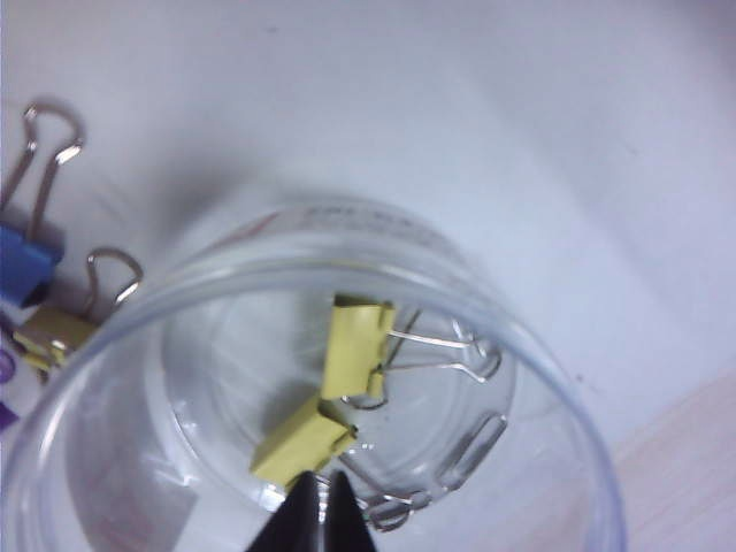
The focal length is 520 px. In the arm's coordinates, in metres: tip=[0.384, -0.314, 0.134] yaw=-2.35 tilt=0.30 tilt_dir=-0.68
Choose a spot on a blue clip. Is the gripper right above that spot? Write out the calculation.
Blue clip: at (21, 262)
Going straight down, the gripper lands at: (346, 393)
Offset right in the image ≈ -0.079 m
Offset up in the image ≈ 0.032 m
Image right, in the arm's axes = (cos(yaw), sin(yaw)) = (cos(-2.35), sin(-2.35)) = (-0.703, -0.711)
Image up, in the arm's axes = (-sin(yaw), cos(yaw)) = (0.711, -0.703)
Move = offset right * image right + offset up * image up = -0.079 * (-0.703, -0.711) + 0.032 * (0.711, -0.703) = (0.078, 0.034) m
New position = tip + move = (0.384, -0.314) + (0.078, 0.034) = (0.462, -0.280) m
Distance to move = sqrt(0.078^2 + 0.034^2) = 0.085 m
Lined up (within 0.02 m)? 0.085 >= 0.02, so no
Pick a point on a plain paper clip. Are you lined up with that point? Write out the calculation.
Plain paper clip: at (477, 442)
Going straight down, the gripper lands at: (346, 393)
Offset right in the image ≈ 0.037 m
Offset up in the image ≈ -0.019 m
Image right, in the arm's axes = (cos(yaw), sin(yaw)) = (cos(-2.35), sin(-2.35)) = (-0.703, -0.711)
Image up, in the arm's axes = (-sin(yaw), cos(yaw)) = (0.711, -0.703)
Move = offset right * image right + offset up * image up = 0.037 * (-0.703, -0.711) + (-0.019) * (0.711, -0.703) = (-0.040, -0.013) m
New position = tip + move = (0.384, -0.314) + (-0.040, -0.013) = (0.344, -0.327) m
Distance to move = sqrt((-0.040)^2 + (-0.013)^2) = 0.042 m
Lined up (within 0.02 m)? 0.042 >= 0.02, so no
